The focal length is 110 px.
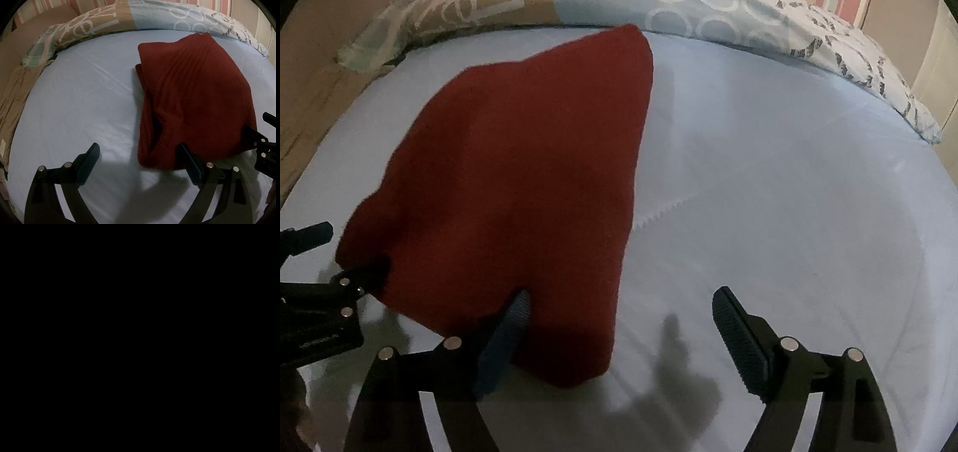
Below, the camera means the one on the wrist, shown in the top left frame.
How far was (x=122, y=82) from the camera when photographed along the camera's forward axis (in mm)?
227

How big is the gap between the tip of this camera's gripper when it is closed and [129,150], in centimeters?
3.2

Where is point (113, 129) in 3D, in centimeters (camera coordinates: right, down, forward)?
(-4.0, 2.7, 17.2)

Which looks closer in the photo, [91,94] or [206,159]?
[206,159]

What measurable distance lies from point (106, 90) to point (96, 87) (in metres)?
0.033

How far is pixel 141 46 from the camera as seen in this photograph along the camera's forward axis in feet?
0.619

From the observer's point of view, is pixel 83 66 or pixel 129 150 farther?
pixel 83 66

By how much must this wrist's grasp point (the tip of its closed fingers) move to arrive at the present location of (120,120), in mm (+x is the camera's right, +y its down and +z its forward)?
(-30, -22, 48)

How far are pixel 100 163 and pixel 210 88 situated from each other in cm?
19.7

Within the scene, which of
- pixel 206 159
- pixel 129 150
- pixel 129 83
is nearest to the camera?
pixel 206 159

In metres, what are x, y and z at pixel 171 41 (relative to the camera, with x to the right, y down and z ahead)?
(0.123, -0.270, 0.317)

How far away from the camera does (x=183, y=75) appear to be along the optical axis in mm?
130

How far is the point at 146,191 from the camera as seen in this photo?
0.387 ft

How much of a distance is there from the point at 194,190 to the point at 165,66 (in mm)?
185

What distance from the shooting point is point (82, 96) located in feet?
0.740

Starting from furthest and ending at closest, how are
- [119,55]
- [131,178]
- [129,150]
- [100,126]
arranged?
[119,55] → [100,126] → [129,150] → [131,178]

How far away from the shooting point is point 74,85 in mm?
255

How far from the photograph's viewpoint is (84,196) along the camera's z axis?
0.117m

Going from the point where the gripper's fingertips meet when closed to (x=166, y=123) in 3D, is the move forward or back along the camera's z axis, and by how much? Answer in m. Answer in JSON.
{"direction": "back", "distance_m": 0.020}

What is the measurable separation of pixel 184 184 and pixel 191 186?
0.012 meters

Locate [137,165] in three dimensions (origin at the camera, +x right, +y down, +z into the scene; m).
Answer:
(-0.001, 0.074, 0.139)

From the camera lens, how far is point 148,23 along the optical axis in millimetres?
376

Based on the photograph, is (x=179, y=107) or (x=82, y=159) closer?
(x=82, y=159)

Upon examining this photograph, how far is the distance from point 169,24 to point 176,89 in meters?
0.476

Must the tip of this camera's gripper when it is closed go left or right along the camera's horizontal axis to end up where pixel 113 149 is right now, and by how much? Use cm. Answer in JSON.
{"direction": "left", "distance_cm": 3.8}

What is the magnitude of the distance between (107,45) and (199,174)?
0.471 metres

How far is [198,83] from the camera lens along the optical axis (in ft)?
0.408
